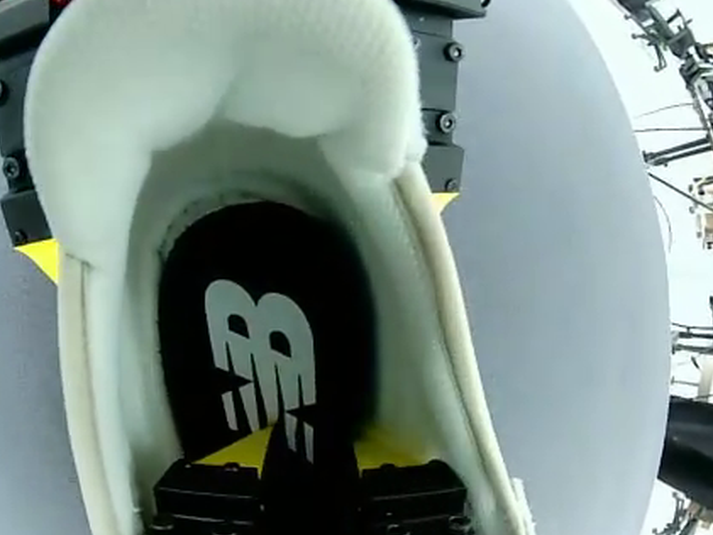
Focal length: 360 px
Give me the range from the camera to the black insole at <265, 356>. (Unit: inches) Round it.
4 inches
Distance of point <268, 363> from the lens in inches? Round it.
4 inches
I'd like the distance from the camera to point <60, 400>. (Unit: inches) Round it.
4 inches
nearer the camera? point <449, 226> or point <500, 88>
point <449, 226>
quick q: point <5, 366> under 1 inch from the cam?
nope
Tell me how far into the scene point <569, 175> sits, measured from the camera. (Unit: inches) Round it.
8 inches
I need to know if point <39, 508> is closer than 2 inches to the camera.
nope
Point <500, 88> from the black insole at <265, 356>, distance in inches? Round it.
8 inches
